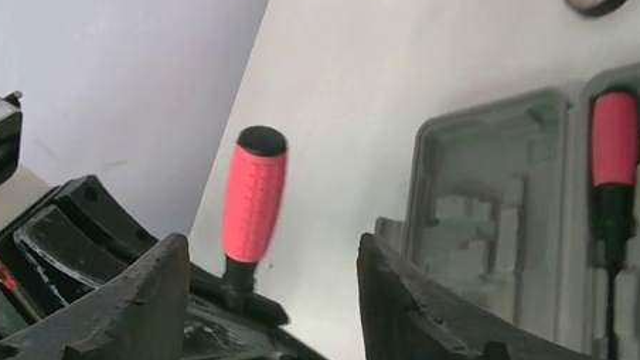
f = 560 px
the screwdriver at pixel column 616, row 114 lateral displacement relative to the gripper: 190 mm right
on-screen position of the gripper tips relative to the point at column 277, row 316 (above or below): above
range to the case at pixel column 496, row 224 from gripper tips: 258 mm
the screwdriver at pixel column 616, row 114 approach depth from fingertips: 137 mm
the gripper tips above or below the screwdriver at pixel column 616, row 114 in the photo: below
